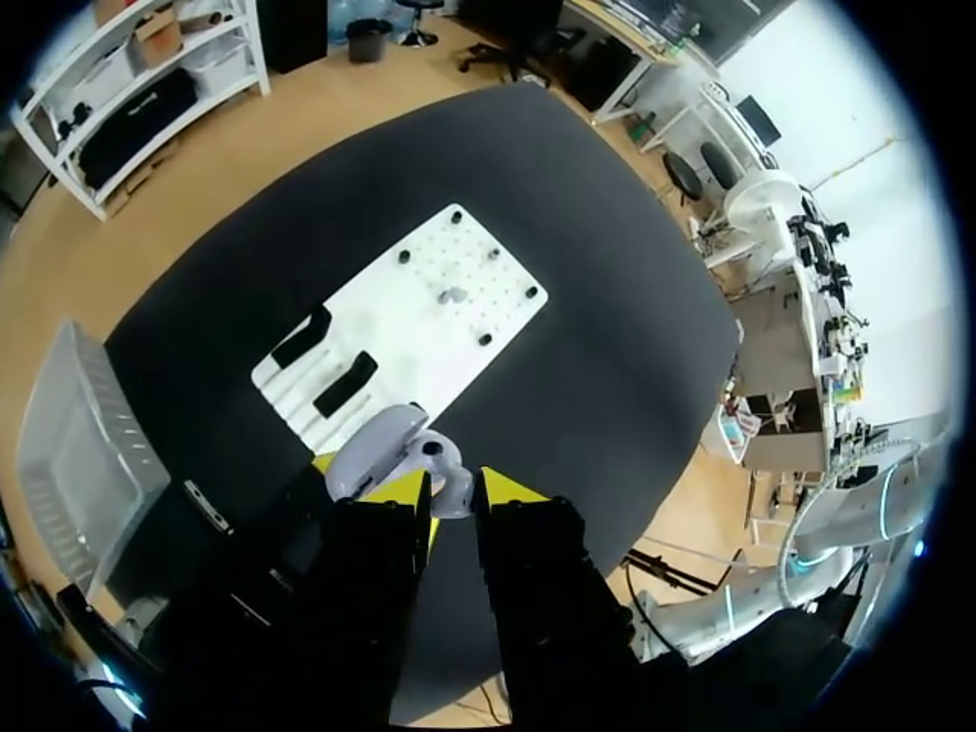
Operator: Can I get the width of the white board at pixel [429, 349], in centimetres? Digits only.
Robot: 15.9
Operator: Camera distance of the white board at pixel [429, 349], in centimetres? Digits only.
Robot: 31.8
